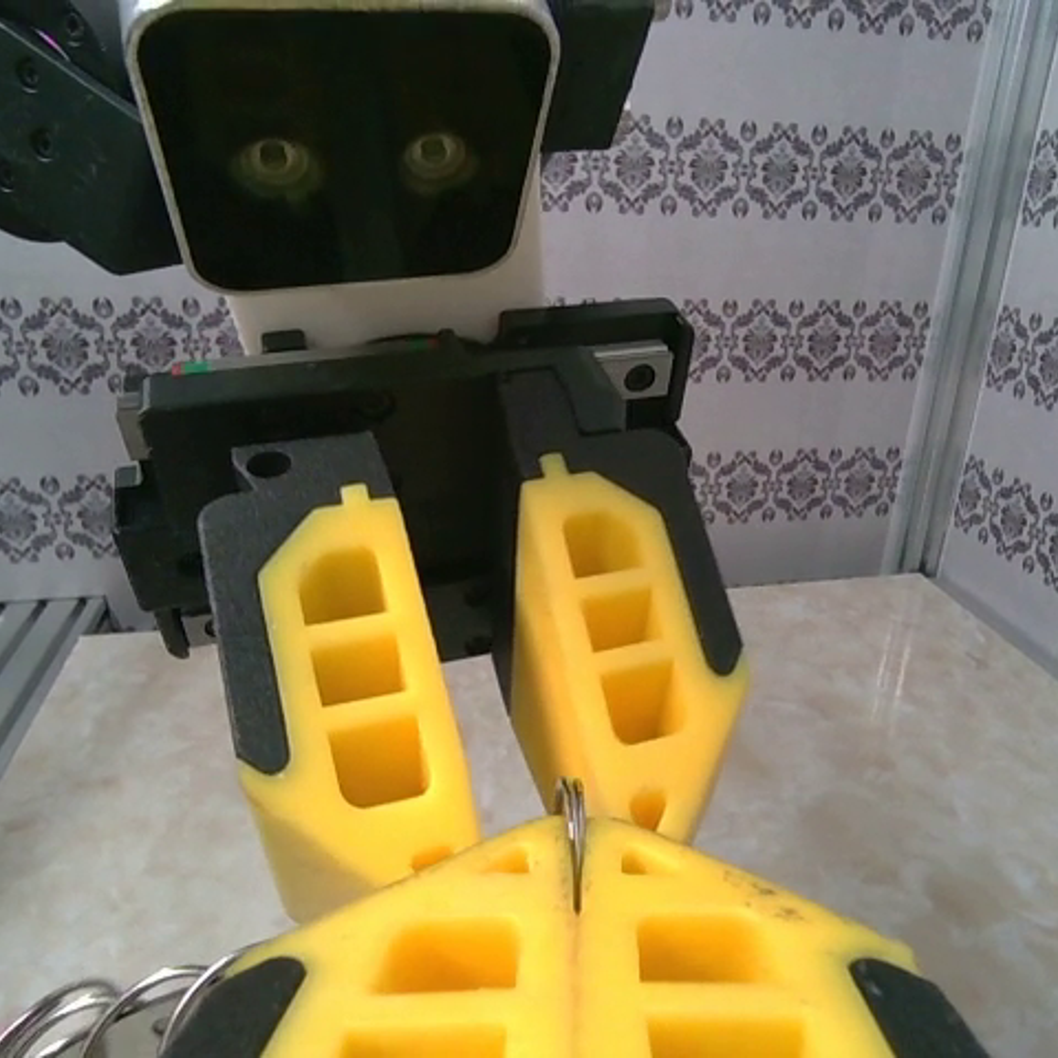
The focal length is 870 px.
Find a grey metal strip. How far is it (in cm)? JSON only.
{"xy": [946, 402], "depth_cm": 78.1}
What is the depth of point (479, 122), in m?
0.103
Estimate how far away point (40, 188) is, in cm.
18.5
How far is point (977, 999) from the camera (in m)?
0.386
